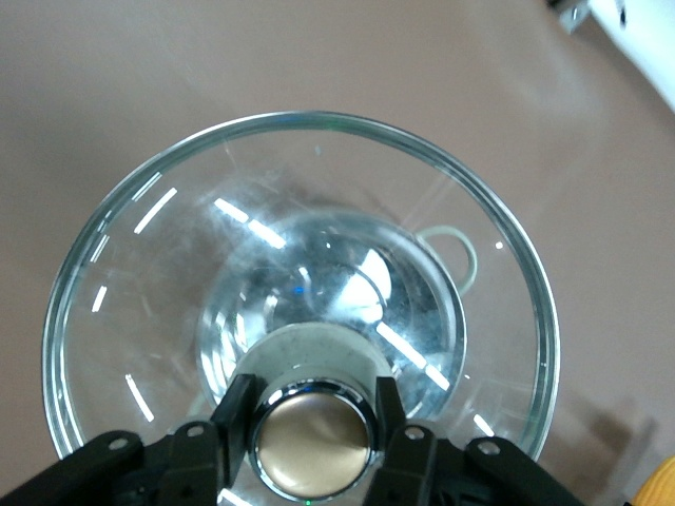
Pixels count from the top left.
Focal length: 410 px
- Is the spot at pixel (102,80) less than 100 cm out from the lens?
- yes
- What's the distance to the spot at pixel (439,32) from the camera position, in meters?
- 0.465 m
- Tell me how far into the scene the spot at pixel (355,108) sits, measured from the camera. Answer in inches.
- 18.3 in
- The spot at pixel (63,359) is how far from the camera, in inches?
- 7.5 in
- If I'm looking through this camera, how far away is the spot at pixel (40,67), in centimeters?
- 41.9 cm
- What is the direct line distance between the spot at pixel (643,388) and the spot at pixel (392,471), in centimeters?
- 63.3 cm
